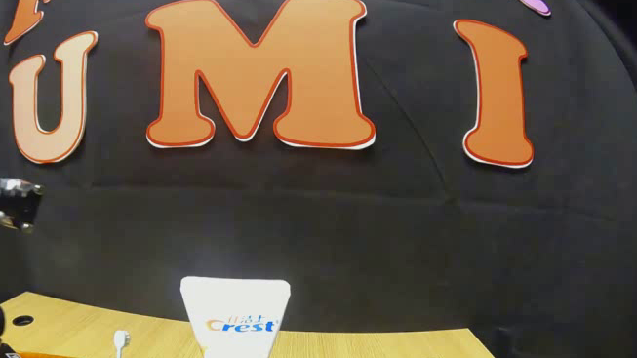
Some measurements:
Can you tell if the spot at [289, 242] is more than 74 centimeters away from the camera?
no
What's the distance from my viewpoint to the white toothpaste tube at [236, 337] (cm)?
12.1
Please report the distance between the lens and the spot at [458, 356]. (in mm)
439
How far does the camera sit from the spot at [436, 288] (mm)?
513
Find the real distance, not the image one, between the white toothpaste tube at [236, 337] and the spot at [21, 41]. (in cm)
92.0
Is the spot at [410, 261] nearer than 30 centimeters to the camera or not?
no
